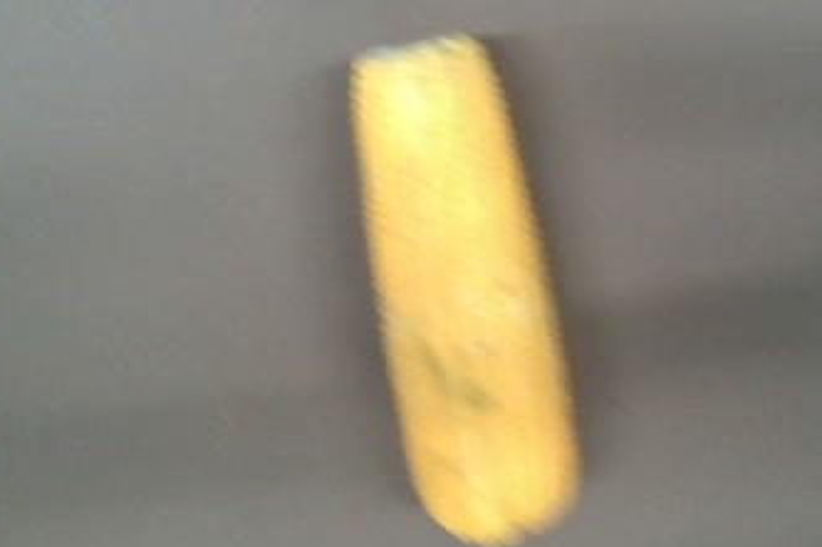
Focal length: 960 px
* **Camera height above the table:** 296 mm
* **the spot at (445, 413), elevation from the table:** 43 mm
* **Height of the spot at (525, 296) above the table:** 40 mm
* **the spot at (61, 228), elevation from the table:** 0 mm
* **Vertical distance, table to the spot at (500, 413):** 45 mm
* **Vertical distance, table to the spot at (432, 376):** 43 mm
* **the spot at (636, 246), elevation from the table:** 0 mm
